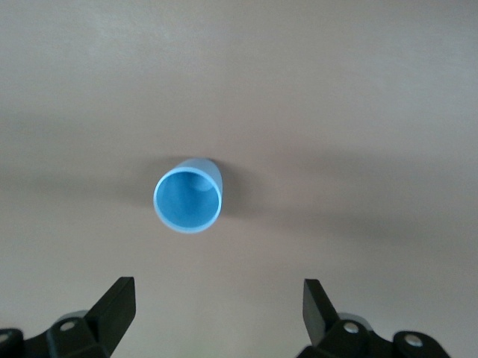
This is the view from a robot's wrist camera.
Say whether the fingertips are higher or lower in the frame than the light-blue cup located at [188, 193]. Lower
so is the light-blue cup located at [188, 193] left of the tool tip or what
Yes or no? Yes
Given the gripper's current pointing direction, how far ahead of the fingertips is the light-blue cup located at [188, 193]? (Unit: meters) ~0.260 meters
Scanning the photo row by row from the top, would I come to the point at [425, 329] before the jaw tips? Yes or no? No
